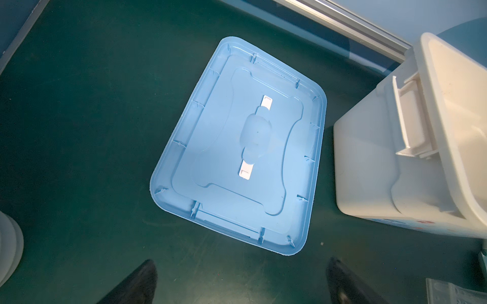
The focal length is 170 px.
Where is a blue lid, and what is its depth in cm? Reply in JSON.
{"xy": [234, 178], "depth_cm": 26.5}
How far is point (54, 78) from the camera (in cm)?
23.1
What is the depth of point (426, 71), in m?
0.19
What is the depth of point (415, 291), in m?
0.31
